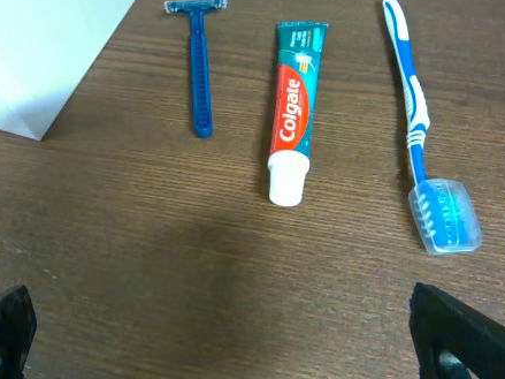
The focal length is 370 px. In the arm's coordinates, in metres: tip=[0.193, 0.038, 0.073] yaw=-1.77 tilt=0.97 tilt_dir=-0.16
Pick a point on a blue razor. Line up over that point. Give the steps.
Blue razor: pixel (194, 6)
Spot straight below the gripper: (223, 344)
Gap right in the image ≈ -0.020 m
Gap up in the image ≈ 0.230 m
Image right, in the arm's axes = (cos(yaw), sin(yaw)) = (cos(-1.77), sin(-1.77)) = (-0.198, -0.980)
Image up, in the arm's axes = (-sin(yaw), cos(yaw)) = (0.980, -0.198)
Move = gap right × image right + gap up × image up = -0.020 × (-0.198, -0.980) + 0.230 × (0.980, -0.198) = (0.229, -0.026) m
Goal = tip + move = (0.193, 0.038) + (0.229, -0.026) = (0.422, 0.012) m
Length of the move = √(0.229² + (-0.026)²) = 0.230 m
Lined up to begin with (within 0.02 m)? 0.230 ≥ 0.02, so no
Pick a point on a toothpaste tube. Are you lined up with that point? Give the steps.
Toothpaste tube: pixel (301, 33)
Spot straight below the gripper: (223, 344)
Gap right in the image ≈ 0.054 m
Gap up in the image ≈ 0.188 m
Image right, in the arm's axes = (cos(yaw), sin(yaw)) = (cos(-1.77), sin(-1.77)) = (-0.198, -0.980)
Image up, in the arm's axes = (-sin(yaw), cos(yaw)) = (0.980, -0.198)
Move = gap right × image right + gap up × image up = 0.054 × (-0.198, -0.980) + 0.188 × (0.980, -0.198) = (0.174, -0.090) m
Goal = tip + move = (0.193, 0.038) + (0.174, -0.090) = (0.367, -0.052) m
Length of the move = √(0.174² + (-0.090)²) = 0.196 m
Lined up (within 0.02 m)? 0.196 ≥ 0.02, so no
